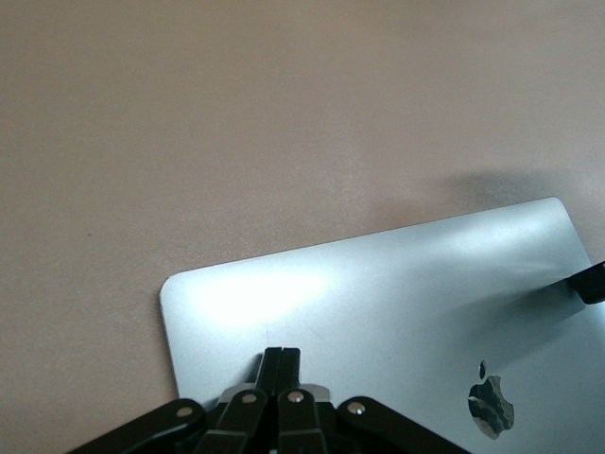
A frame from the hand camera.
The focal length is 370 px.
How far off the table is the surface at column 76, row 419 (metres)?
0.000 m

